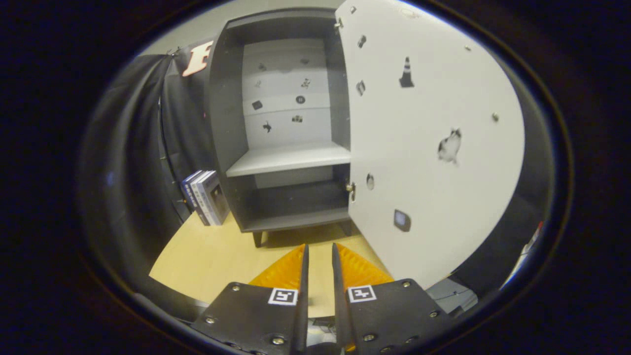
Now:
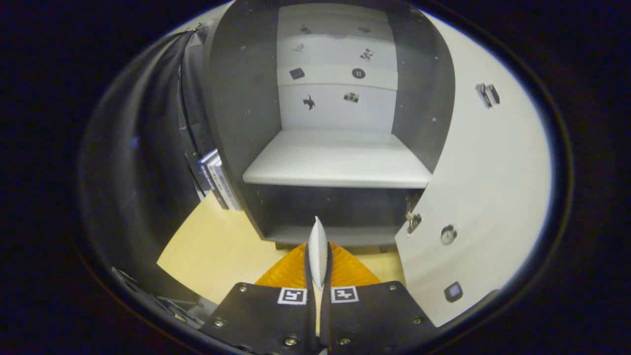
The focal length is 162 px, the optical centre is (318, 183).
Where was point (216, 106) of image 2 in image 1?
[213, 124]
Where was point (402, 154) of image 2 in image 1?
[336, 149]
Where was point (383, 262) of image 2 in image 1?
[352, 243]
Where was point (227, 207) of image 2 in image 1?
[208, 223]
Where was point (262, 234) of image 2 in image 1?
[242, 226]
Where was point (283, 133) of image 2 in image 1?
[250, 151]
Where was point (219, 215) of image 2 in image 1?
[200, 232]
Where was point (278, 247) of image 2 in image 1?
[258, 244]
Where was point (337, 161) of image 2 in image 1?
[288, 158]
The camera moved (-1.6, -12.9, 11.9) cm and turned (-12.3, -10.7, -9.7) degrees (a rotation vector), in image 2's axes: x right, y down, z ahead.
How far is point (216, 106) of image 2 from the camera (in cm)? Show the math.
Match in image 1: (213, 124)
Lens distortion: too large to triangulate
Depth by eye: about 15.6 cm
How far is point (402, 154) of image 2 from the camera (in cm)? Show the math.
Match in image 1: (336, 149)
Lens distortion: too large to triangulate
Depth by eye: about 31.4 cm
